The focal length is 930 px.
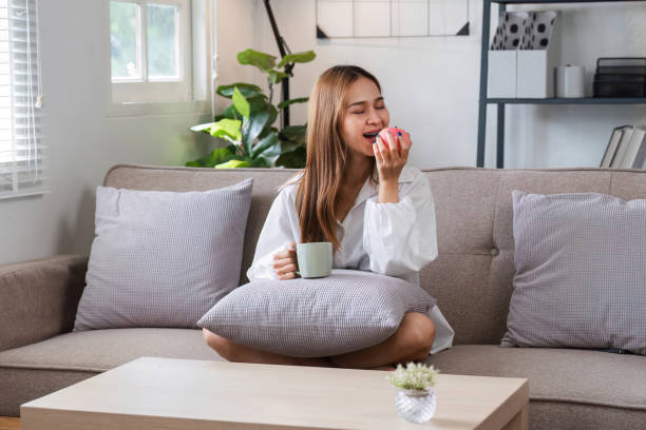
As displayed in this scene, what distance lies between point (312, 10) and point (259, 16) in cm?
25

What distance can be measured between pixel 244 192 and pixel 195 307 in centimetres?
34

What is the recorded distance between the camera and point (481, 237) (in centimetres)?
239

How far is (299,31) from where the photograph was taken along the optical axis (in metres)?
4.10

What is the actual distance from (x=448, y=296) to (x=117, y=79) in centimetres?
151

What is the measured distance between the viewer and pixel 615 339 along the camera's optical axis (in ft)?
6.92

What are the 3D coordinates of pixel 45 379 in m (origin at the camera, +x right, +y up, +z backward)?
(-0.64, -0.38, -2.14)

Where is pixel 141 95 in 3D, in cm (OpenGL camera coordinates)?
(-66, 44, -339)

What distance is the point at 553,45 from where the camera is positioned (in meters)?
3.74

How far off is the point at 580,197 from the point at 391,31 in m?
1.92

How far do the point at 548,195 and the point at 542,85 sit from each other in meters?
1.26

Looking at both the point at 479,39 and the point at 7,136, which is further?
the point at 479,39

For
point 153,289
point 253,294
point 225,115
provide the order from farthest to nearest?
point 225,115, point 153,289, point 253,294

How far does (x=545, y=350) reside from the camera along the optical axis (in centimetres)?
214

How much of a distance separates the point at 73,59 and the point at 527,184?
56.5 inches

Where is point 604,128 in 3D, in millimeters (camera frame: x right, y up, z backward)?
(1142, 354, -3781)

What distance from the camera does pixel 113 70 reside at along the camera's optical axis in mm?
3221

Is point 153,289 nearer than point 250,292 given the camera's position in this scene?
No

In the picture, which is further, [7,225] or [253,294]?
[7,225]

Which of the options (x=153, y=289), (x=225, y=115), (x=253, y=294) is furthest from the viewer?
(x=225, y=115)

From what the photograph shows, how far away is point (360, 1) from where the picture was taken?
4.02m

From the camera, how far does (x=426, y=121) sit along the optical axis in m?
3.99

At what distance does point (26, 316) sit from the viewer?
2.35m
